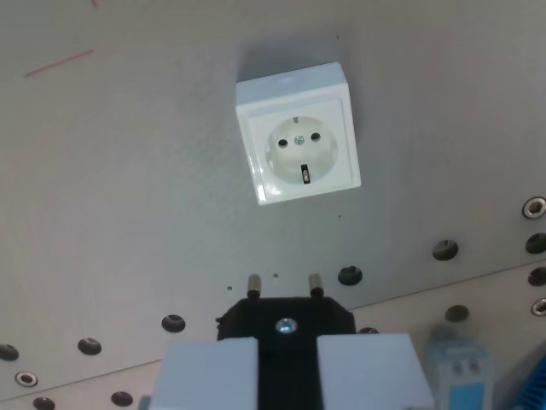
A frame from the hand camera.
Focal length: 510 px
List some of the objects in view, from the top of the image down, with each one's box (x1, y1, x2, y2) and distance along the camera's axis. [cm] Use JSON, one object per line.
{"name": "white power socket", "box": [236, 62, 361, 205], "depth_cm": 29.0}
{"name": "white blue electrical module", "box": [425, 339, 495, 410], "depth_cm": 38.0}

